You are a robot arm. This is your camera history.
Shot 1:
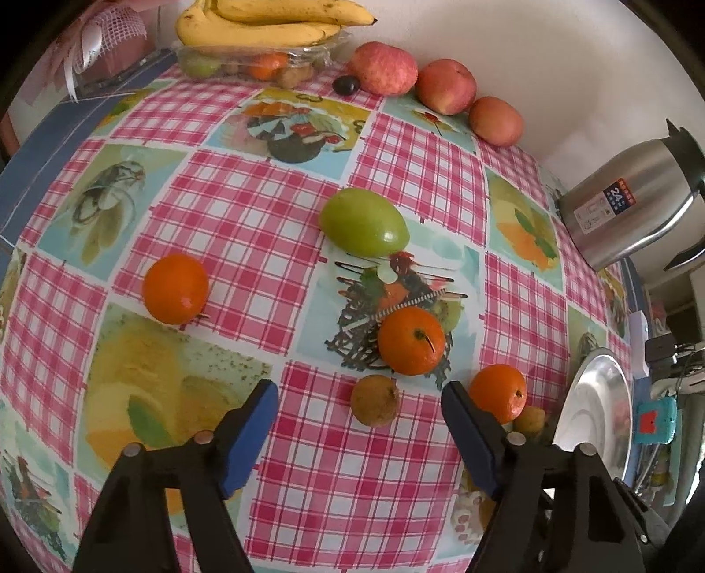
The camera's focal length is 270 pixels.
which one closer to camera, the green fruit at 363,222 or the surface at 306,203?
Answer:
Should be the green fruit at 363,222.
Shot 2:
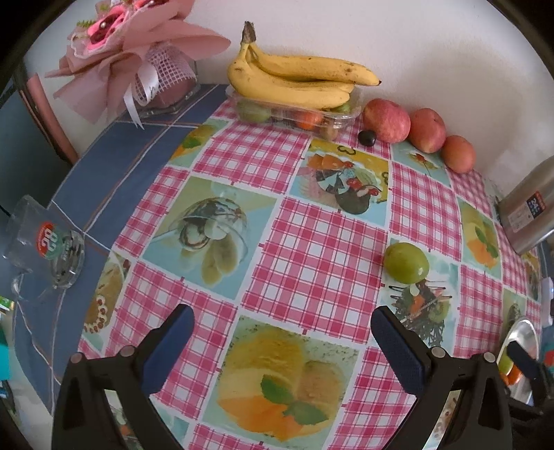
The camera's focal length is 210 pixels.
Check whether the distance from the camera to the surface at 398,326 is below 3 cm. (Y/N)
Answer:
N
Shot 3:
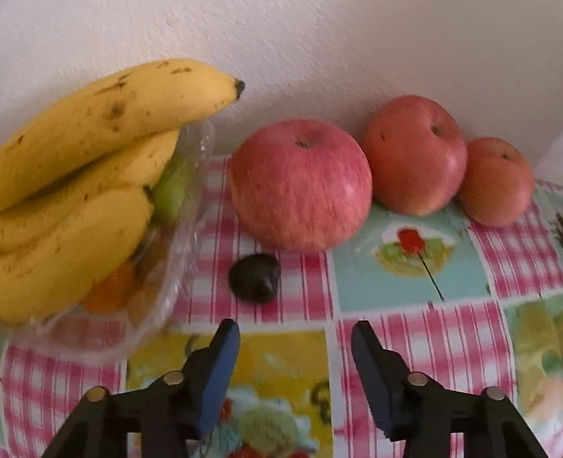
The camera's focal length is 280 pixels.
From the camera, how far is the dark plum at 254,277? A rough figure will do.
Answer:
Roughly 15 cm.
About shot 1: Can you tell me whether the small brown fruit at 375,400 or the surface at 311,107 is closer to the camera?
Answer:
I'd say the small brown fruit at 375,400.
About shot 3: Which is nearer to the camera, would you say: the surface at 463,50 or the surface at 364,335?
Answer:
It looks like the surface at 364,335 is nearer.
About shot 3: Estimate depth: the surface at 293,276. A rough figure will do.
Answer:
The depth is 16 cm.
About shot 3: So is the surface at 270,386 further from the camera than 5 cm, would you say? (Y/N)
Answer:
Y
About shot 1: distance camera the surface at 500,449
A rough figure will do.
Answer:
Looks like 7 cm.
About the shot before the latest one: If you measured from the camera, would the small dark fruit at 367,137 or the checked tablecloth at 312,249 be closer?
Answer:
The checked tablecloth is nearer.
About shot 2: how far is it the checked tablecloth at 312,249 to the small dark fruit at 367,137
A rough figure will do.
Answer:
approx 19 cm
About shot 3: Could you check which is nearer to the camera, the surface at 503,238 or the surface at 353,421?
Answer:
The surface at 353,421 is closer to the camera.
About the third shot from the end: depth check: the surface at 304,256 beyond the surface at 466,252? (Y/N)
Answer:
N
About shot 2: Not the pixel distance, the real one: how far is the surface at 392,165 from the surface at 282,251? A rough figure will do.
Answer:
They're about 20 cm apart.
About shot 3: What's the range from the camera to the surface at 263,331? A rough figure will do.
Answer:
It's 14 cm away.
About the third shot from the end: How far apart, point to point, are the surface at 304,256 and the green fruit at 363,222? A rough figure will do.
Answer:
The distance is about 4 cm.
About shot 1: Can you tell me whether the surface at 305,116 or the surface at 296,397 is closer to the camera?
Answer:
I'd say the surface at 296,397.
